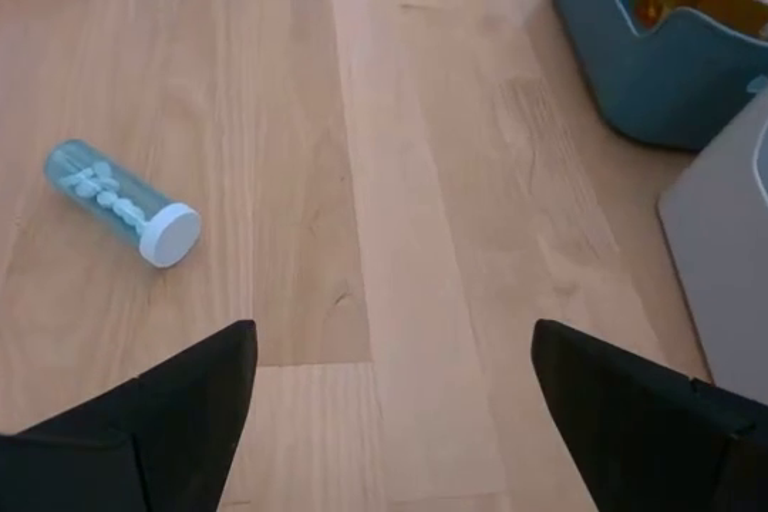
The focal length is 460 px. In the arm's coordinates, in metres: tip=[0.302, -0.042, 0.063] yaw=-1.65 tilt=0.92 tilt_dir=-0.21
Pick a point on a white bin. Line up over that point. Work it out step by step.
White bin: at (731, 205)
Where the gripper would land: (342, 412)
Gap right in the image ≈ 0.173 m
Gap up in the image ≈ 0.088 m
Image right, in the arm's axes = (cos(yaw), sin(yaw)) = (cos(-1.65), sin(-1.65)) = (-0.079, -0.997)
Image up, in the arm's axes = (-sin(yaw), cos(yaw)) = (0.997, -0.079)
Move = gap right * image right + gap up * image up = 0.173 * (-0.079, -0.997) + 0.088 * (0.997, -0.079) = (0.074, -0.179) m
New position = tip + move = (0.302, -0.042) + (0.074, -0.179) = (0.376, -0.221) m
Length of the move = sqrt(0.074^2 + (-0.179)^2) = 0.194 m
Lined up before the move (within 0.02 m)? 0.194 >= 0.02, so no
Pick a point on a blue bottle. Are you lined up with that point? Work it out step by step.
Blue bottle: at (152, 221)
Where the gripper would land: (342, 412)
Gap right in the image ≈ -0.076 m
Gap up in the image ≈ 0.059 m
Image right, in the arm's axes = (cos(yaw), sin(yaw)) = (cos(-1.65), sin(-1.65)) = (-0.079, -0.997)
Image up, in the arm's axes = (-sin(yaw), cos(yaw)) = (0.997, -0.079)
Move = gap right * image right + gap up * image up = -0.076 * (-0.079, -0.997) + 0.059 * (0.997, -0.079) = (0.065, 0.071) m
New position = tip + move = (0.302, -0.042) + (0.065, 0.071) = (0.367, 0.029) m
Length of the move = sqrt(0.065^2 + 0.071^2) = 0.096 m
Lined up (within 0.02 m)? 0.096 >= 0.02, so no
